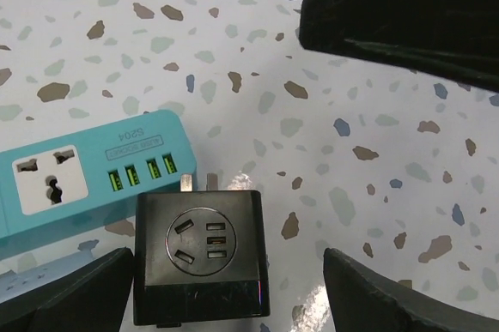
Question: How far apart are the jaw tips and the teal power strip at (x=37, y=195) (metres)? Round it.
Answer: Around 0.11 m, I'd say.

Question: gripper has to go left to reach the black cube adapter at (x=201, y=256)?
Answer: Yes.

